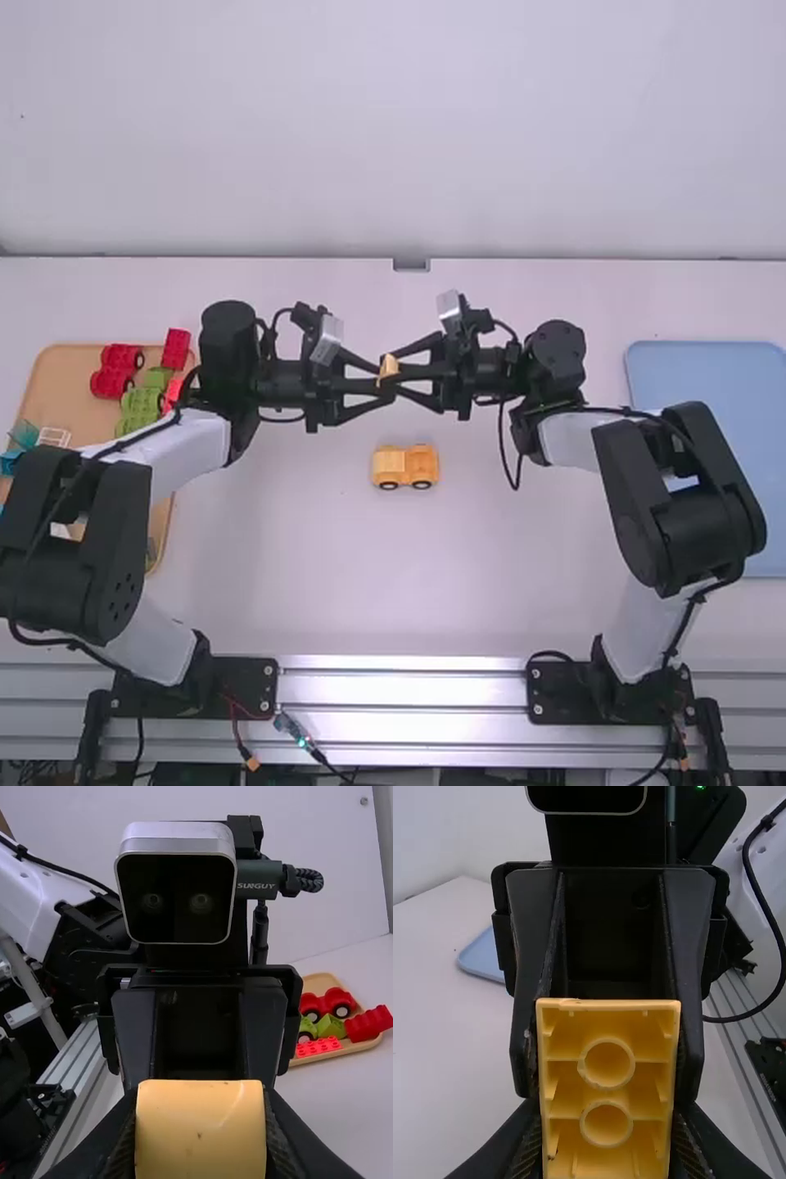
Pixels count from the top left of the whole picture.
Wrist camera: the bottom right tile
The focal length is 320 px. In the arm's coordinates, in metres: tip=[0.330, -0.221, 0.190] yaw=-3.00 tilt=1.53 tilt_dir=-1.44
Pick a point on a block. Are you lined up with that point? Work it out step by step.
Block: at (608, 1090)
Where the gripper would land, going straight down: (606, 1101)
Gap right in the image ≈ -0.005 m
Gap up in the image ≈ -0.012 m (as if seen from straight overhead; perspective puts the point's pixel above the landing spot)
Image right, in the arm's axes = (cos(yaw), sin(yaw)) = (cos(-3.00), sin(-3.00)) = (-0.990, -0.141)
Image up, in the arm's axes = (-sin(yaw), cos(yaw)) = (0.141, -0.990)
Move = gap right * image right + gap up * image up = -0.005 * (-0.990, -0.141) + (-0.012) * (0.141, -0.990) = (0.003, 0.013) m
Target = tip + move = (0.330, -0.221) + (0.003, 0.013) = (0.333, -0.208) m
Distance to move = sqrt(0.003^2 + 0.013^2) = 0.013 m
Lined up (within 0.02 m)? 0.013 < 0.02, so yes
